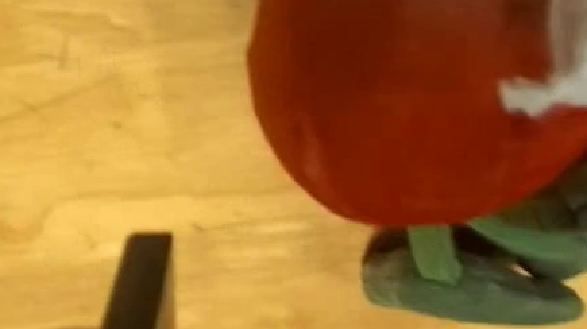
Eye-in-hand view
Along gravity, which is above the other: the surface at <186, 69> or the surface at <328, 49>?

surface at <328, 49>

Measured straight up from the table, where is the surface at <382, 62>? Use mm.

57

